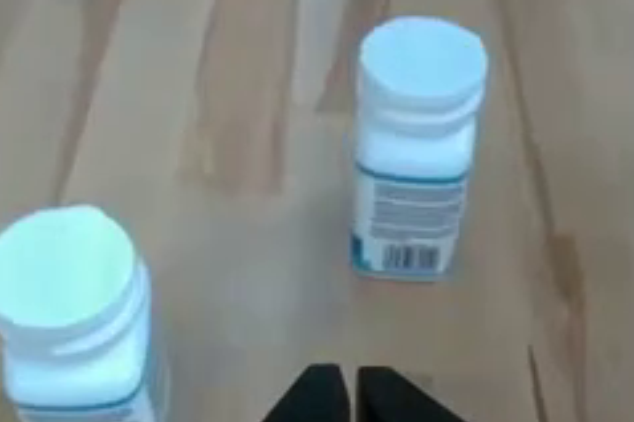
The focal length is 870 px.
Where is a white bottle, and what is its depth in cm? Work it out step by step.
Pixel: (67, 287)
Opposite edges: (3, 371), (153, 334)
Size in pixels = sqrt((153 - 3)**2 + (371 - 334)**2) = 154 px
Real size ~ 3.8 cm
Distance from the camera = focal length * real size / size in pixels = 870 * 3.8 / 154 = 21.5 cm
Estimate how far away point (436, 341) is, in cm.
29.9
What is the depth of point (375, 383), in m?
0.100
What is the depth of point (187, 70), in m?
0.394
